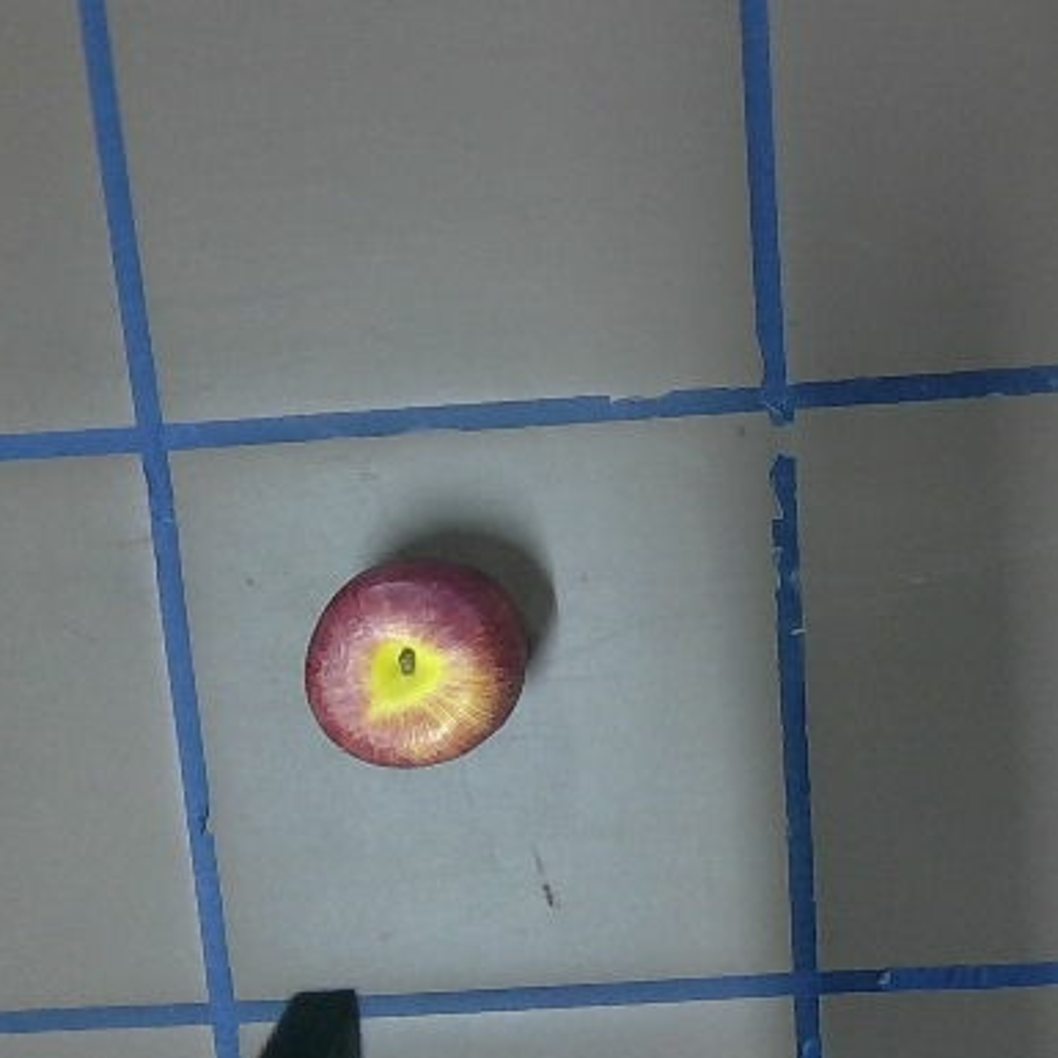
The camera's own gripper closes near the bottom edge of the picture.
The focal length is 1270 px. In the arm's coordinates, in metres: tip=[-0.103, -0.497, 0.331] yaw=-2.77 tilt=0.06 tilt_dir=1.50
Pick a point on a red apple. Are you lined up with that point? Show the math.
Red apple: at (419, 666)
Spot straight below the gripper: (698, 562)
Gap right in the image ≈ -0.098 m
Gap up in the image ≈ -0.027 m
Image right, in the arm's axes = (cos(yaw), sin(yaw)) = (cos(-2.77), sin(-2.77)) = (-0.932, -0.363)
Image up, in the arm's axes = (-sin(yaw), cos(yaw)) = (0.363, -0.932)
Move = gap right × image right + gap up × image up = -0.098 × (-0.932, -0.363) + (-0.027) × (0.363, -0.932) = (0.082, 0.061) m
Target = tip + move = (-0.103, -0.497) + (0.082, 0.061) = (-0.021, -0.436) m
Distance to move = √(0.082² + 0.061²) = 0.102 m
Lined up (within 0.02 m)? 0.102 ≥ 0.02, so no
